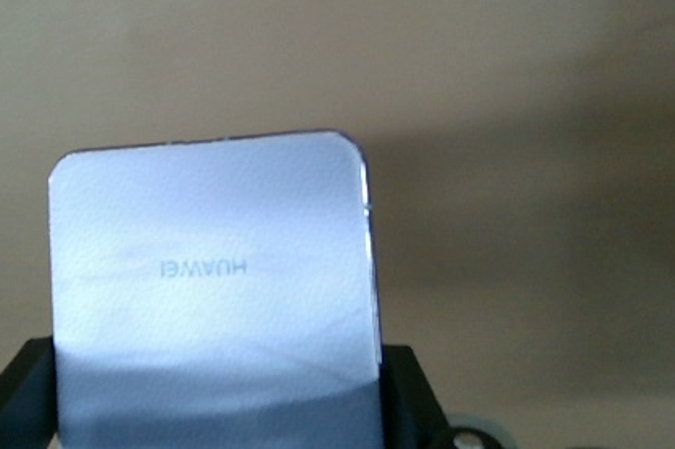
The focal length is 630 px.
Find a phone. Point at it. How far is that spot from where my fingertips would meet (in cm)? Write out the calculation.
Where the fingertips would meet: at (225, 366), depth ≈ 16.4 cm
Phone: at (215, 282), depth ≈ 14.1 cm
Forward = object depth - fingertip depth = 14.1 - 16.4 = -2.3 cm
Right of the fingertips ≈ -0.1 cm
Down from the fingertips ≈ -2.7 cm
Straight-line distance = √(forward² + right² + down²) = √((-2.3)² + (-0.1)² + (-2.7)²) = 3.5 cm
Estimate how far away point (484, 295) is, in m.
0.387
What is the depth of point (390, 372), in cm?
13.6
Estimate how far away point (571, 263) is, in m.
0.385
